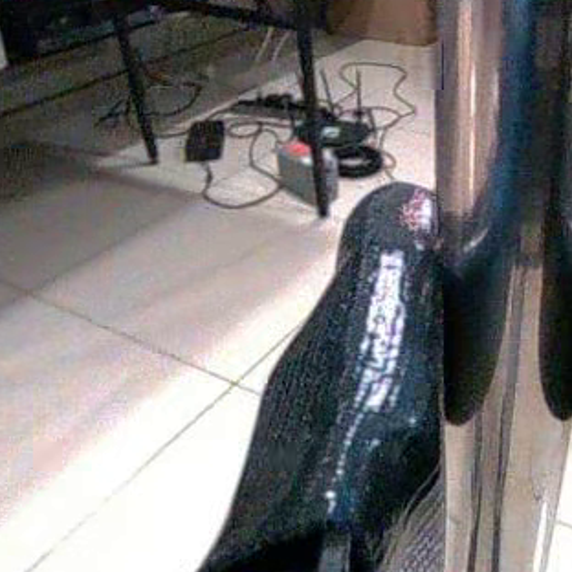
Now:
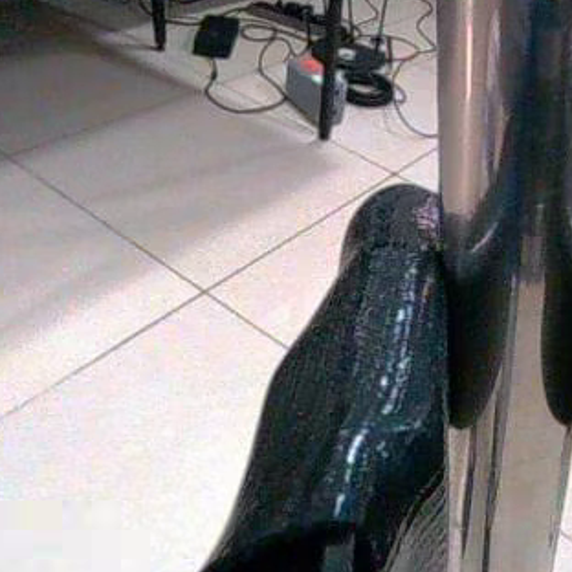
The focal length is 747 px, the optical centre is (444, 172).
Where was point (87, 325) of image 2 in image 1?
[126, 438]
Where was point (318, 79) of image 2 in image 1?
[308, 161]
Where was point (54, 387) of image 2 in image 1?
[104, 504]
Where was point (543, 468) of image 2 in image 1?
on the gripper
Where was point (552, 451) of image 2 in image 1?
on the gripper
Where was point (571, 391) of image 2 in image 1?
on the gripper
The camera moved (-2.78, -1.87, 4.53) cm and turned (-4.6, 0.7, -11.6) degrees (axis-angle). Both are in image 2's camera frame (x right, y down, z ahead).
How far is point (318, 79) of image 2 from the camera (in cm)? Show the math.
In image 1: (308, 161)
Lens distortion: small
Without the rotation = (308, 161) rotated by (4.6, -0.7, 11.6) degrees = (309, 73)
Disparity in x = 309 - 318 = -9 px, too small to triangulate
Depth by eye: about 163.0 cm
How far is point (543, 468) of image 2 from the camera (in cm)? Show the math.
In image 1: it moves with the camera, so can't triangulate
Depth by eye: about 10.2 cm
